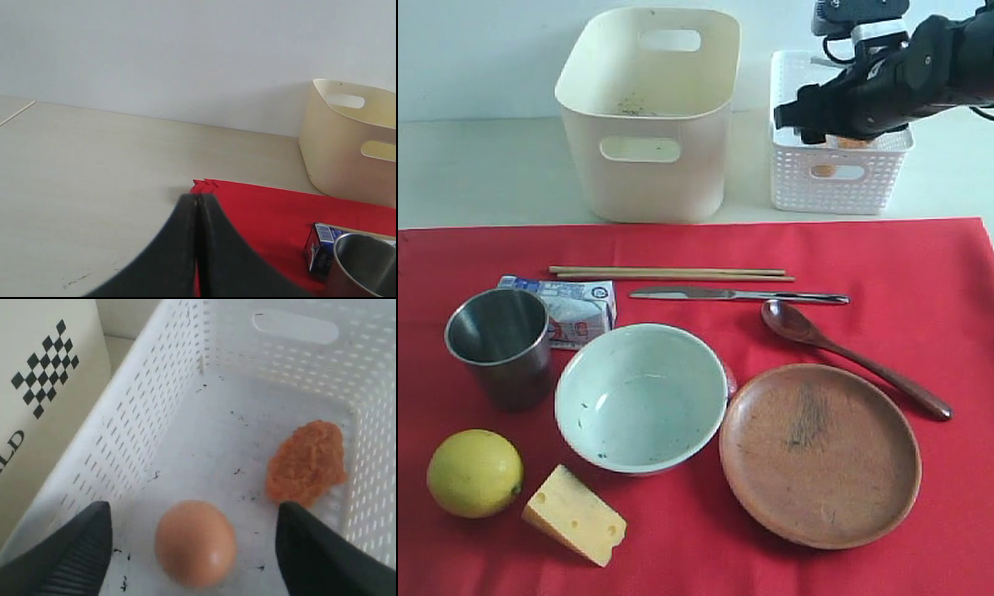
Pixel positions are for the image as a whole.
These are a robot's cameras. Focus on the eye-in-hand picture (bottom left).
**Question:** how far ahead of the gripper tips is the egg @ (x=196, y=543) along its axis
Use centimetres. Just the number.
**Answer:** 2.3

